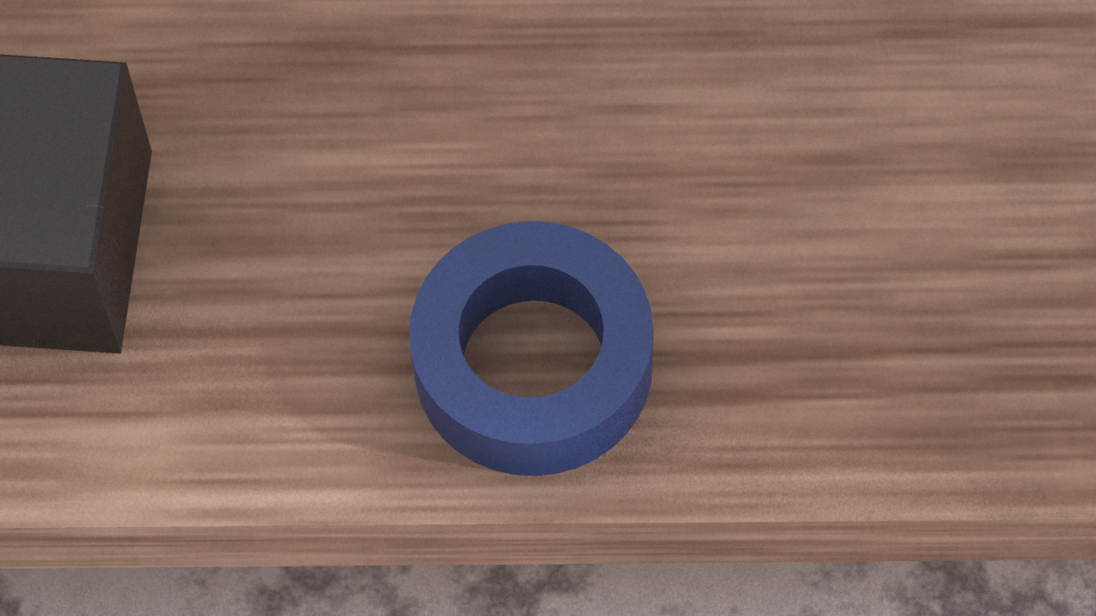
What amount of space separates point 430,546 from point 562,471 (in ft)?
0.118

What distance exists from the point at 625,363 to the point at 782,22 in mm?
105

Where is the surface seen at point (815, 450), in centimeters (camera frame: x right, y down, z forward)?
(6.0, 3.2, 74.2)

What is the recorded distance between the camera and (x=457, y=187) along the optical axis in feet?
2.530

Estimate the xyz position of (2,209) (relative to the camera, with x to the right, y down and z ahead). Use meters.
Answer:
(-0.118, -0.021, 0.722)

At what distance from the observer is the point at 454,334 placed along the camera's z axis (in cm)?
73.5

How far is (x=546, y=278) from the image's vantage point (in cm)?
74.7

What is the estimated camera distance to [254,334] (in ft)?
2.484

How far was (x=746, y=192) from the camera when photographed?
769mm

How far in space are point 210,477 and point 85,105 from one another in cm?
8.7

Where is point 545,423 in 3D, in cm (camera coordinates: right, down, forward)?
(-0.1, 2.5, 72.6)

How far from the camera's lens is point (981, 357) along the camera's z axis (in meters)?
0.750

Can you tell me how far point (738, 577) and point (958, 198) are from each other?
0.674 meters

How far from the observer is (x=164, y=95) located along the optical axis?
0.783 metres

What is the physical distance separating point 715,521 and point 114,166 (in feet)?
0.504

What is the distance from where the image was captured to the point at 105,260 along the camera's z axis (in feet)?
2.392

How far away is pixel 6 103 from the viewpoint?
732 millimetres

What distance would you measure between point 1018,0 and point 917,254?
0.234 feet
